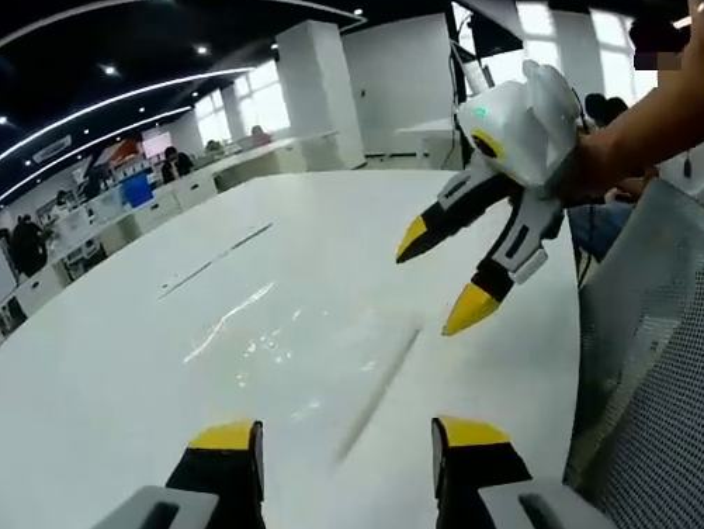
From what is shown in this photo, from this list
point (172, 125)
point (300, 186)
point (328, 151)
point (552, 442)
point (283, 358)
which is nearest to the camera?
point (552, 442)

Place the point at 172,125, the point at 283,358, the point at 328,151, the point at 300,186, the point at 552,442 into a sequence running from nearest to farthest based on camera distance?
1. the point at 552,442
2. the point at 283,358
3. the point at 300,186
4. the point at 328,151
5. the point at 172,125

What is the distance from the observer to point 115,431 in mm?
201

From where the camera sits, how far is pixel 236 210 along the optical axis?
0.829 metres

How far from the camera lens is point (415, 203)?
0.605 metres

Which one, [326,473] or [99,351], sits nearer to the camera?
[326,473]

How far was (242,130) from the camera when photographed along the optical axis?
5790mm

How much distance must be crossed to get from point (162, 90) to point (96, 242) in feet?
11.822

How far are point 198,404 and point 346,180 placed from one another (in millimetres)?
761

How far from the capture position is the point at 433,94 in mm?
4026

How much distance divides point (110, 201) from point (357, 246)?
8.529 feet

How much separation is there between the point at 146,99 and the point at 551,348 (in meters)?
7.127

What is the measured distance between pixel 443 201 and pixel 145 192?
2.661 metres

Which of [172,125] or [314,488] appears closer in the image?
[314,488]

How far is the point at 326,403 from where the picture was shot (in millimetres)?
226

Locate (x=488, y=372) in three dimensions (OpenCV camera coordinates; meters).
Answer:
(0.117, 0.089, 0.222)

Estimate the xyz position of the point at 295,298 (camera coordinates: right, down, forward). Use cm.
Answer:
(-7.1, 4.3, 36.8)

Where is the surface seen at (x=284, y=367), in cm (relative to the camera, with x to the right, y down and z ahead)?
(-6.5, 9.8, 26.8)

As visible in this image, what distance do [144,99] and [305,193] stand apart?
21.111 ft

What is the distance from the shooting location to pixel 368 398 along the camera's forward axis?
0.223m

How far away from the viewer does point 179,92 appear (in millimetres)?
4891

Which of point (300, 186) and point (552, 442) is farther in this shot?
point (300, 186)

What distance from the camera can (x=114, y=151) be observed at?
15.253ft
